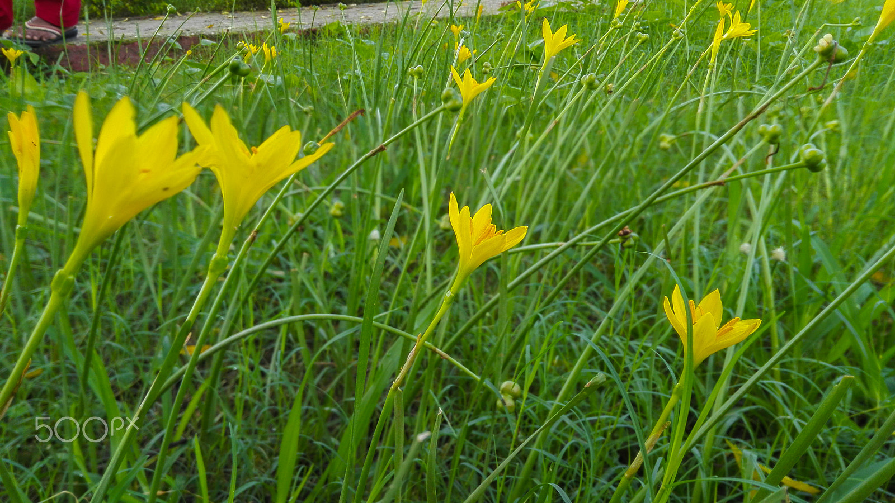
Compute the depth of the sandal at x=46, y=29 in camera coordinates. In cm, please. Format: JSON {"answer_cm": 212.2}
